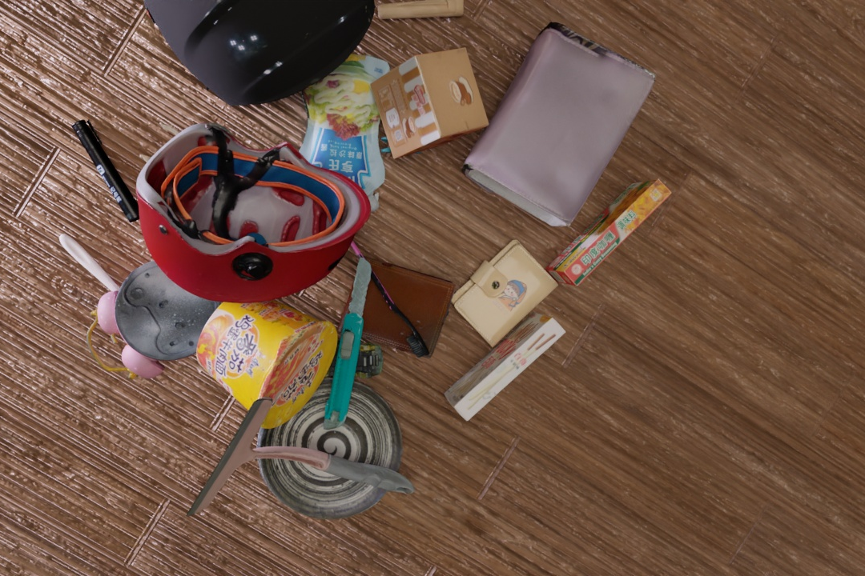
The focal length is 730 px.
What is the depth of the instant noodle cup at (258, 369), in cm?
83.7
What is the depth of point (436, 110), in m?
0.805
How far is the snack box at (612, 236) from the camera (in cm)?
88.8
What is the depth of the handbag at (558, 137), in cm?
86.4
